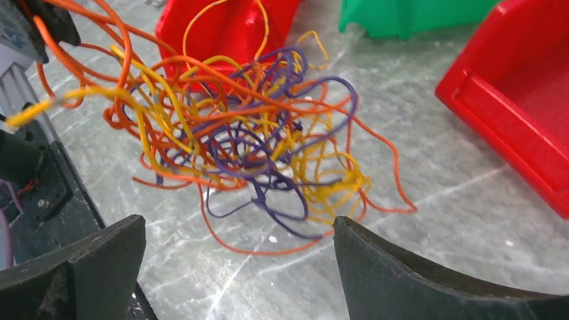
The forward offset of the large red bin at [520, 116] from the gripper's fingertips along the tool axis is 8.4 centimeters.
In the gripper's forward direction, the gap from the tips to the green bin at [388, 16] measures 21.3 centimeters.
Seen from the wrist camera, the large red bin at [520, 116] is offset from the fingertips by 17.5 centimeters right.
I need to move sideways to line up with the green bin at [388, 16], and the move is 12.4 centimeters right.
